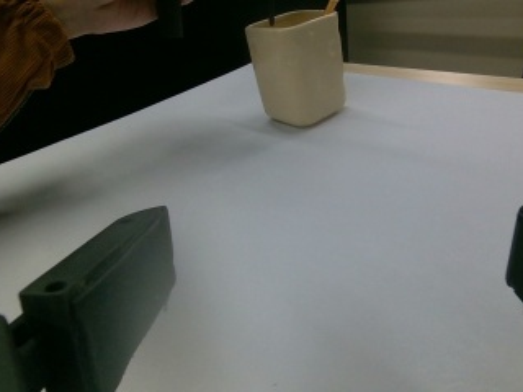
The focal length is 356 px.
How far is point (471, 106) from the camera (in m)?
0.386
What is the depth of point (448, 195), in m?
0.271
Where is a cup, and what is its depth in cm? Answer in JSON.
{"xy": [297, 69], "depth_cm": 36.5}
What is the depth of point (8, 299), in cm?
25.5
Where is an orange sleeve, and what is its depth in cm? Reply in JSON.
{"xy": [7, 56], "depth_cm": 29.7}
